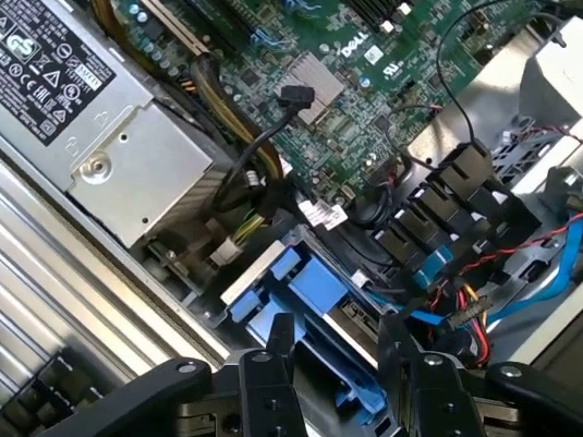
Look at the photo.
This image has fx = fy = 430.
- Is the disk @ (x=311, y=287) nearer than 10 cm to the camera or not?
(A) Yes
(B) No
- (B)
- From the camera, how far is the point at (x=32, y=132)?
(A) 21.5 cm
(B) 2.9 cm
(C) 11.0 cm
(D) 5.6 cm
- (A)
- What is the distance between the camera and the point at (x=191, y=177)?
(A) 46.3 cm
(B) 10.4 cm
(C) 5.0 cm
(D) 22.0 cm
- (D)
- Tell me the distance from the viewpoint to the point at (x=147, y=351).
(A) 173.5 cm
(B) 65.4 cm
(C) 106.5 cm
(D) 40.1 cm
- (D)
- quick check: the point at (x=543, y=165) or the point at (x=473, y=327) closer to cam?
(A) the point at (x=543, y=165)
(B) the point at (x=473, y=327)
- (B)
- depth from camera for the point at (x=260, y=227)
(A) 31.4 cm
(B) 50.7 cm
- (A)
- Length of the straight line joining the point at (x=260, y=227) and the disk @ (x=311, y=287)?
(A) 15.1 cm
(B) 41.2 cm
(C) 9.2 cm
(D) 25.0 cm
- (C)
